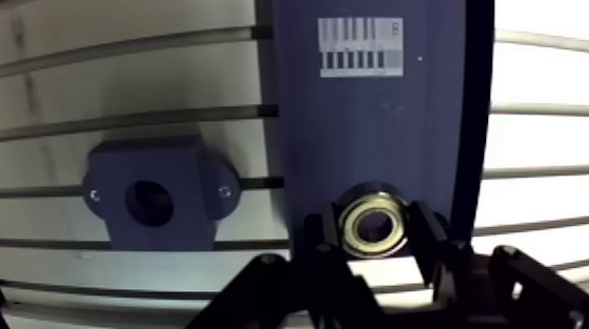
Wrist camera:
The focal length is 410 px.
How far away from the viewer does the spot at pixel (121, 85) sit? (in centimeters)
24.4 cm.
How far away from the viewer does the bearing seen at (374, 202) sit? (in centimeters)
16.8 cm.
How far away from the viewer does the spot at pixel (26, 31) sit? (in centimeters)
22.5 cm.
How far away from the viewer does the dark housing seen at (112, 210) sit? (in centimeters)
25.2 cm.
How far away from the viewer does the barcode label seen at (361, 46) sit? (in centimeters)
23.0 cm.
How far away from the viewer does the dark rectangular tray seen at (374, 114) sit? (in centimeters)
24.6 cm.
